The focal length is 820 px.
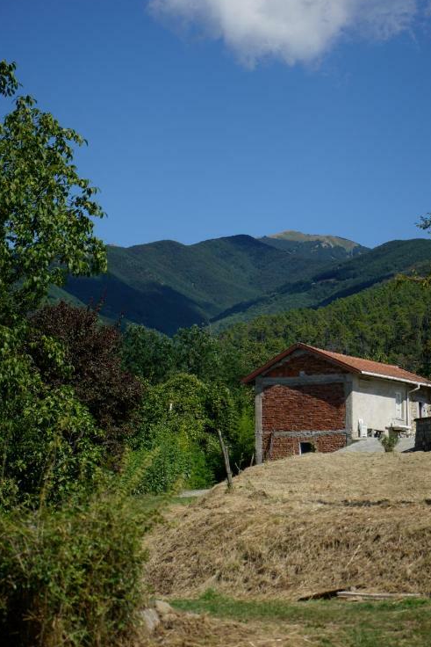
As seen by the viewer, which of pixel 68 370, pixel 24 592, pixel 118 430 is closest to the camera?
pixel 24 592

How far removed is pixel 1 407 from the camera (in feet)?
38.1

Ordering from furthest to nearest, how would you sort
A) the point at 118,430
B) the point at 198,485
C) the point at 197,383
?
the point at 197,383
the point at 198,485
the point at 118,430

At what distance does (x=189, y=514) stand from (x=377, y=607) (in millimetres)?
6963

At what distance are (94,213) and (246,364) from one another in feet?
200

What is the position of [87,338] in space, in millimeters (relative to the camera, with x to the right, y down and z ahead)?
(-3978, 477, 25419)

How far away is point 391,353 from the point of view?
7352 cm

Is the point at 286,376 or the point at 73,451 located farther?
the point at 286,376

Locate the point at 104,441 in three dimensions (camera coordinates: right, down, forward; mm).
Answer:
(-3205, 3421, 23768)

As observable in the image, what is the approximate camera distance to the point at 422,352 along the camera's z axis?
2791 inches

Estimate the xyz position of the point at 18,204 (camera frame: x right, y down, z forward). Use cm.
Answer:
(-285, -172, 1184)

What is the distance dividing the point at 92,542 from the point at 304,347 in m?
30.4

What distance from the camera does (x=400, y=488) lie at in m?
17.3

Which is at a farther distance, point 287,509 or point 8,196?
point 287,509

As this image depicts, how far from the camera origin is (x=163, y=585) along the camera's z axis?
1284 centimetres

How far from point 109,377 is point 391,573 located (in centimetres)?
1574

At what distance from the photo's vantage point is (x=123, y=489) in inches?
278

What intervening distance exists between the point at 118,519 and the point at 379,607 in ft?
13.4

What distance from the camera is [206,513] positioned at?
49.9 feet

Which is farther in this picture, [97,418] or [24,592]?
[97,418]

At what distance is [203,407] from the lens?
49476 mm

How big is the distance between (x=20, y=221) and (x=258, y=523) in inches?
244

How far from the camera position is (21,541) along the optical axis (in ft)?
20.4
